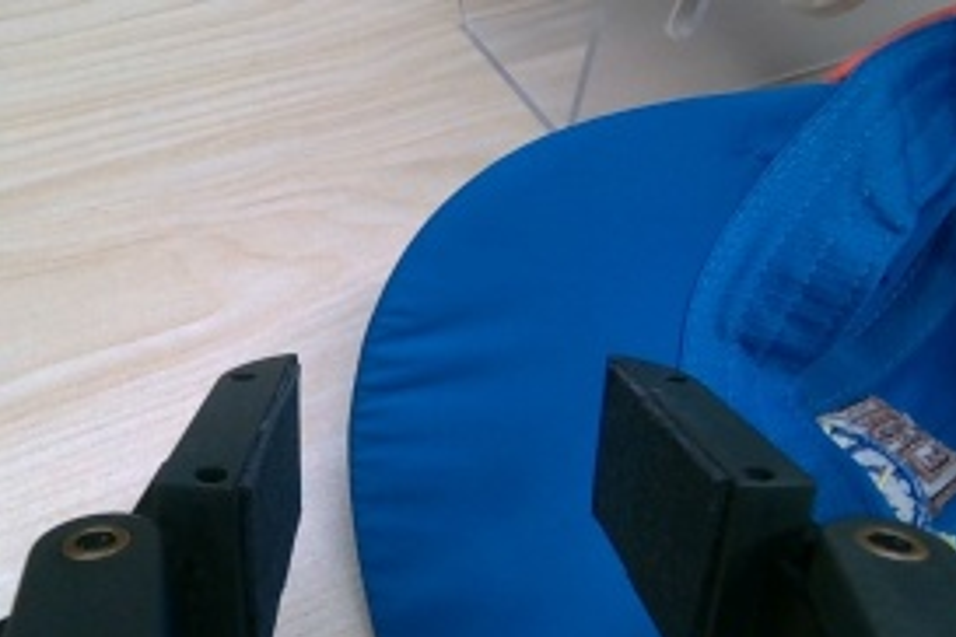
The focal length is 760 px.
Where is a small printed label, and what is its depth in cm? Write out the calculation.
Position in the image: (919, 474)
Opposite edges: (863, 399), (951, 500)
Span in the image = √((951 − 863)² + (500 − 399)²) = 134 px
Actual span ≈ 2.7 cm
Distance from the camera = focal length × actual span / span in the image = 760 × 2.7 / 134 = 15.3 cm
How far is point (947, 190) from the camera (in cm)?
16.4
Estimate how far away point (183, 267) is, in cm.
18.4
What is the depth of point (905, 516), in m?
0.151
